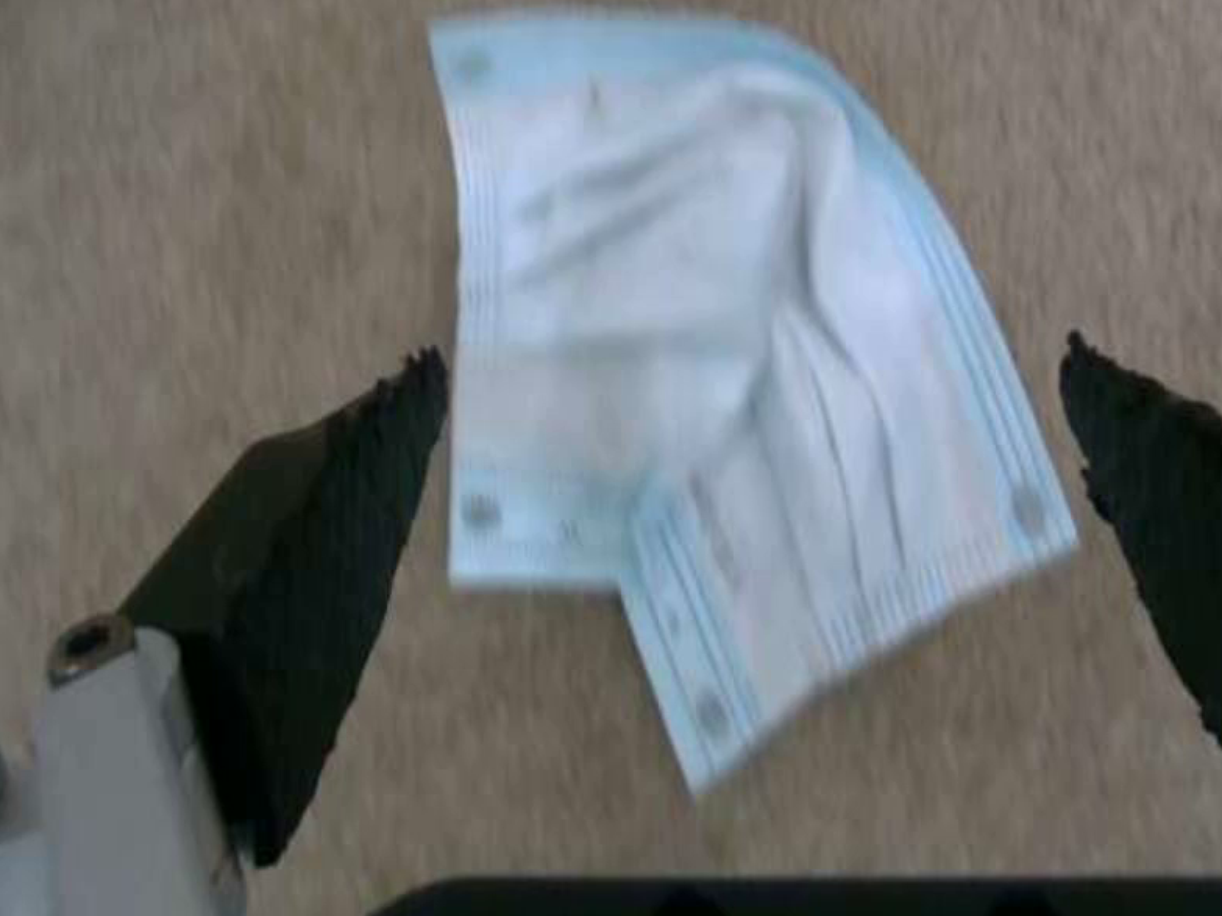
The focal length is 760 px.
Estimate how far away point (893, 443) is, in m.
0.146
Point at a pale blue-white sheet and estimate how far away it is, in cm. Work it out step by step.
Position in the image: (698, 323)
Endpoints: (449, 485), (920, 176)
Size in pixels = sqrt((920 - 449)**2 + (485 - 176)**2) = 563 px
Physical size ~ 10.1 cm
Depth = focal length * physical size / size in pixels = 760 * 10.1 / 563 = 13.6 cm
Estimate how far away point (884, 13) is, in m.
0.159
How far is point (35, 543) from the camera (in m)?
0.130
